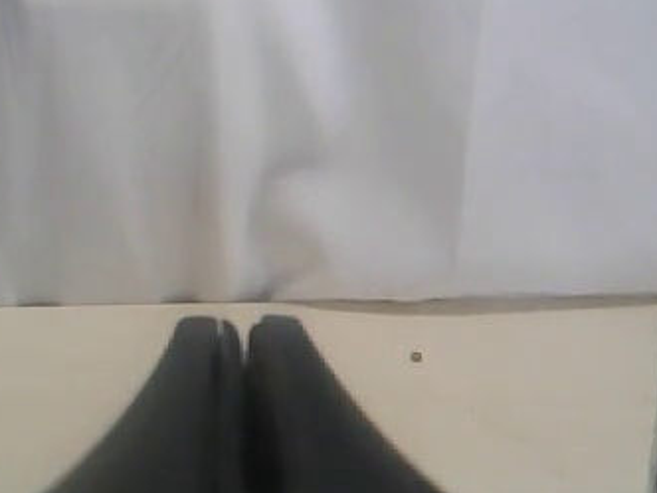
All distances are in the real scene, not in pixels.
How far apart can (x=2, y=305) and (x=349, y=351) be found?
0.27 metres

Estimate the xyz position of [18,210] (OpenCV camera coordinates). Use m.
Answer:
(-0.227, -0.026, 0.701)

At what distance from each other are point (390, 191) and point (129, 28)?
22.0cm

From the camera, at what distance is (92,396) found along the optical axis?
60.5 cm

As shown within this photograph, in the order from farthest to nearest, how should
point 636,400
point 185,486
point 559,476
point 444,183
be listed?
1. point 444,183
2. point 636,400
3. point 559,476
4. point 185,486

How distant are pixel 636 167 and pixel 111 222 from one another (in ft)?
1.26

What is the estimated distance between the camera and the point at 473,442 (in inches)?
22.75

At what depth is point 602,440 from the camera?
0.59m

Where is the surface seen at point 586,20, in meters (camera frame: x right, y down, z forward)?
(0.178, -0.157, 0.684)

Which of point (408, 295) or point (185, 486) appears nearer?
point (185, 486)

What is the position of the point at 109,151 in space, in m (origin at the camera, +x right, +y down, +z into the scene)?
(-0.157, -0.068, 0.688)

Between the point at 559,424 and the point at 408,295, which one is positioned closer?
the point at 559,424

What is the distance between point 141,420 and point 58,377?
0.56 metres

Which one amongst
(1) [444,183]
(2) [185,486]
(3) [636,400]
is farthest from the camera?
(1) [444,183]

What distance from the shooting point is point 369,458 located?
0.279ft

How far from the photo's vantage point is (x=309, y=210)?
2.330 feet

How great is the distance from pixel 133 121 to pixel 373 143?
0.565 ft

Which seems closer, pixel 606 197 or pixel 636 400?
pixel 636 400

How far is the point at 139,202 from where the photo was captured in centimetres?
70.6

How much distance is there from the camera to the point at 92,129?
26.77 inches

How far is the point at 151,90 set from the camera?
67.1cm

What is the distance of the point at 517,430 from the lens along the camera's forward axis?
59.3 cm

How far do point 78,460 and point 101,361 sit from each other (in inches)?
4.50
